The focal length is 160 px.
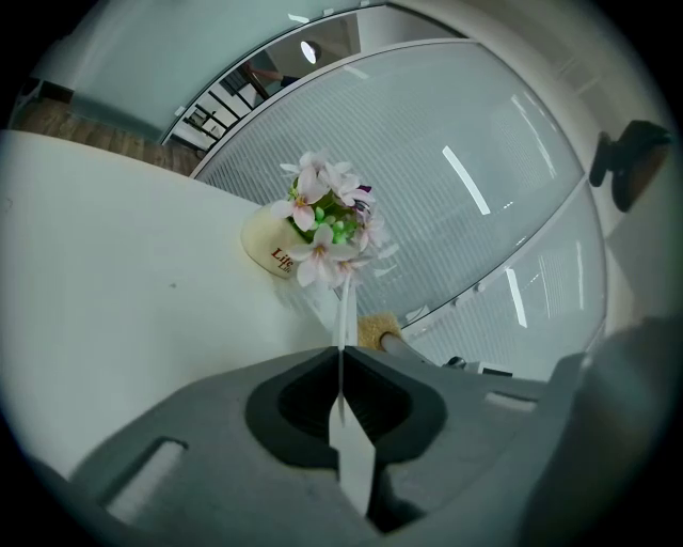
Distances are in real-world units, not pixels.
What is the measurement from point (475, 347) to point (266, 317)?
0.727m

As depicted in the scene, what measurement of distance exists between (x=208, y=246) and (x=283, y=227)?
95 mm

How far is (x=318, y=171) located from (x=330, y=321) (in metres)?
0.296

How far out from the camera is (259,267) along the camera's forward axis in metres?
0.225

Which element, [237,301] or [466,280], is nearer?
[237,301]

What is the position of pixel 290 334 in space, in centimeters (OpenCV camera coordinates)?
(-7.0, 9.1, 21.2)

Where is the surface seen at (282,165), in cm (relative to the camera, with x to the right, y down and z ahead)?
(-7.9, -14.3, 18.9)

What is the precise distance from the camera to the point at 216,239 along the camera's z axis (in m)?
0.170

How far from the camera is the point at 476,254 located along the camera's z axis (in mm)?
465

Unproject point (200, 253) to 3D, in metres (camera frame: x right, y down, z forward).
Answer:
(-0.151, -0.018, 0.140)

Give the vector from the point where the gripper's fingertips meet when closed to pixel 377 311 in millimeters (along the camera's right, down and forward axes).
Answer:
(117, 89, 426)

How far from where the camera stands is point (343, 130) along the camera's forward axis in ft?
1.605

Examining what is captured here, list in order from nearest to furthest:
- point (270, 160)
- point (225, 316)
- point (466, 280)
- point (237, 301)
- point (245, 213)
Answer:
point (225, 316) → point (237, 301) → point (245, 213) → point (466, 280) → point (270, 160)

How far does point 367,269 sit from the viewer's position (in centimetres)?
52.8

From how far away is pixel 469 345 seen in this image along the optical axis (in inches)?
19.22

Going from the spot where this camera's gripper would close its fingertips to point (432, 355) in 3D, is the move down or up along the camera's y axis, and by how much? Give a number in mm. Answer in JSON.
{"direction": "down", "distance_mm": 266}

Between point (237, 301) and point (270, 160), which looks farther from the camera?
point (270, 160)

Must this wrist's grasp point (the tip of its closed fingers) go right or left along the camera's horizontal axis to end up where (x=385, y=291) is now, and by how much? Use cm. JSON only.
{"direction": "right", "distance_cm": 14.3}

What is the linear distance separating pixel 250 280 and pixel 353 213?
0.525ft

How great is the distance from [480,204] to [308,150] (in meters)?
0.658

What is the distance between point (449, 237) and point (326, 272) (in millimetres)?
499

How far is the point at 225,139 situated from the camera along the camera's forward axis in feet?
1.802

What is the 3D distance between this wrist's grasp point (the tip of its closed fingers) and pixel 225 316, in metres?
0.126

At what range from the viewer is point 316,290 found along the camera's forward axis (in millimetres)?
380

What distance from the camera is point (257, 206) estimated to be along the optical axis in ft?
1.025

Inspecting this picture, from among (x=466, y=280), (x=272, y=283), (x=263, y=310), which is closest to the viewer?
(x=263, y=310)
